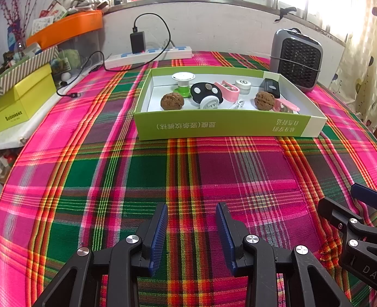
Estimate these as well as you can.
> distance from camera to the white power strip located at [148, 55]? Answer in a sentence.
Seen from the camera, the white power strip located at [148, 55] lies at a depth of 402 millimeters.
> Need depth of the small white jar located at [243, 86] from the camera. Answer in a sentence.
The small white jar located at [243, 86] has a depth from the camera of 245 millimeters.
> Has the grey fan heater located at [296, 59] got more than 400 millimeters of space between it and the camera? True or false?
False
> I want to know how far the spot at pixel [161, 258] is from the camera. Answer in a sentence.
The spot at pixel [161, 258] sits 100 millimeters from the camera.
> Depth to the spot at pixel [74, 80], please. Answer in a sentence.
From where the picture was taken, the spot at pixel [74, 80] is about 383 millimeters away.
